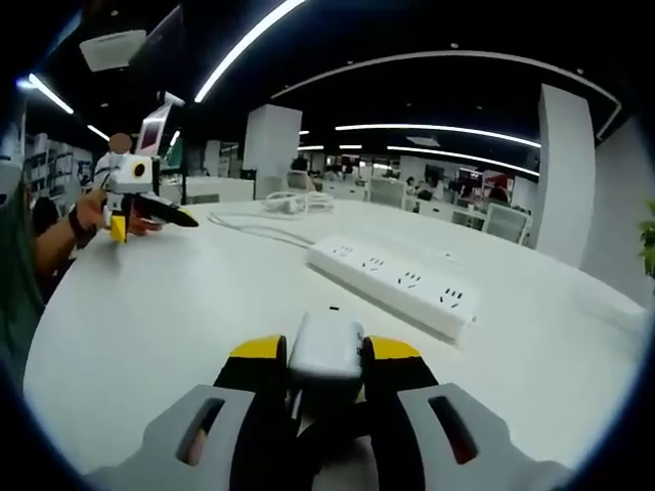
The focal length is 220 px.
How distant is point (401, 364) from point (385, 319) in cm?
10.9

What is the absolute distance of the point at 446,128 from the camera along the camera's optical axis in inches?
141.26

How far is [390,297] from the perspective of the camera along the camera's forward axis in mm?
195

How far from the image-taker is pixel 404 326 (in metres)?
0.177

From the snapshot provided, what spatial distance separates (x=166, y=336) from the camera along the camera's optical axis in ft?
0.405

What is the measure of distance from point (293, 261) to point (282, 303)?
10.3 cm

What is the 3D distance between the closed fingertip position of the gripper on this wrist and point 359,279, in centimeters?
9.8

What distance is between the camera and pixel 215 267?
0.809ft

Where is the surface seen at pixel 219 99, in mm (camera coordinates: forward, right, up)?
(3684, -2465, 3354)

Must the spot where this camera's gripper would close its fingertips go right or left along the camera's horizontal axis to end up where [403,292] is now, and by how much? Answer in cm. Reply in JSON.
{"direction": "right", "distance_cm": 5.9}

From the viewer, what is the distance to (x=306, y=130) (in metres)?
5.417

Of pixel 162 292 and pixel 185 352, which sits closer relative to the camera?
pixel 185 352

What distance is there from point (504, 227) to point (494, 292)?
1.811 m

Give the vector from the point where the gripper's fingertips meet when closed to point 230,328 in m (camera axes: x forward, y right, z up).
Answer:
(0.023, -0.088, -0.011)

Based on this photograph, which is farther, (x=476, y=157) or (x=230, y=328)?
(x=476, y=157)

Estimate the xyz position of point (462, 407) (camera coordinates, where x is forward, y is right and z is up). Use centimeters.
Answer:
(4.6, 4.5, -5.4)

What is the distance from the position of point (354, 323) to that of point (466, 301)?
0.114 m

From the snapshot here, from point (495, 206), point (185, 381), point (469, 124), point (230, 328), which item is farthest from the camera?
point (469, 124)

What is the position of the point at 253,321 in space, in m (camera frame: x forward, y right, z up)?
(0.165, -0.061, -0.063)

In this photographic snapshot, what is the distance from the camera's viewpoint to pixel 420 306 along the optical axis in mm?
173

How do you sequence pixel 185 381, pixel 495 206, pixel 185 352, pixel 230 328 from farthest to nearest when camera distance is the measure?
pixel 495 206
pixel 230 328
pixel 185 352
pixel 185 381

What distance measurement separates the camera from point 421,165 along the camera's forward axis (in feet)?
15.680

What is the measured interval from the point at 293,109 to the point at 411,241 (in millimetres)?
4925

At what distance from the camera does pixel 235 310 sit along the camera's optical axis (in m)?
0.176

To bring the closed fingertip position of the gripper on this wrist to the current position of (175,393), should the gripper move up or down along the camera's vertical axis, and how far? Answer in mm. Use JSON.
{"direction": "down", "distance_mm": 33}

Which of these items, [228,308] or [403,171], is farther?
[403,171]

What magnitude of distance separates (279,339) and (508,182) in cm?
585.4
